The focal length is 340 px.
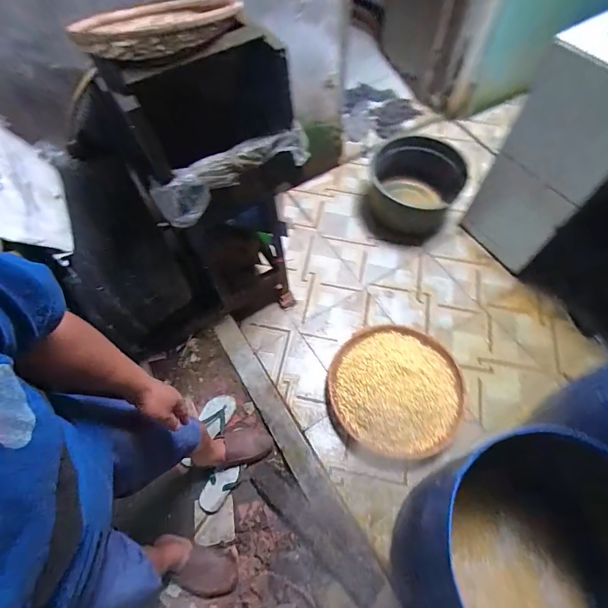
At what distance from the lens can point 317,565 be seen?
1047mm

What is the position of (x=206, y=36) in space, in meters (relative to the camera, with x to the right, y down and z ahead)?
(-0.193, -0.532, 0.685)

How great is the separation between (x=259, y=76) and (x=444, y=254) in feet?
4.424

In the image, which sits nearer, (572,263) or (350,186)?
(572,263)

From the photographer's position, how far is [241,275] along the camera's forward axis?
57.78 inches

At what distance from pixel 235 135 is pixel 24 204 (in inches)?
21.06

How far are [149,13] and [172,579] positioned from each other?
1565mm

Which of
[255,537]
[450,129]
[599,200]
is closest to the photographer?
[255,537]

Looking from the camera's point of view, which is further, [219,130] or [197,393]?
[197,393]

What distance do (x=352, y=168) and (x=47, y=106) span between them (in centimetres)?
137.6

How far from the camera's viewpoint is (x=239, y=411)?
1.307 m

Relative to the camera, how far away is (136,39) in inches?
24.74

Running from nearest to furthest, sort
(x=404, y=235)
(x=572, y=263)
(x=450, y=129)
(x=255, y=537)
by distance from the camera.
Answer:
(x=255, y=537) < (x=572, y=263) < (x=404, y=235) < (x=450, y=129)

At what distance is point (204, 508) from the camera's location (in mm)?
1163

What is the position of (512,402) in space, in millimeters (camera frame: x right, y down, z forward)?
(954, 450, 1578)

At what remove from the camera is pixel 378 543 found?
119.1cm

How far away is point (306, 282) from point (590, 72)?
1252 millimetres

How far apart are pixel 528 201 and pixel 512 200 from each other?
0.222ft

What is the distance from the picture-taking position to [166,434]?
0.718m

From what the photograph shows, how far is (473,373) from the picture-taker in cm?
153.1

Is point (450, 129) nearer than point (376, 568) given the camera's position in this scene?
No

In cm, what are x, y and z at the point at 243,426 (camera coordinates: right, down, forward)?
(-22.3, 45.5, 127.8)

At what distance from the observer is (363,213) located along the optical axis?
1.893m
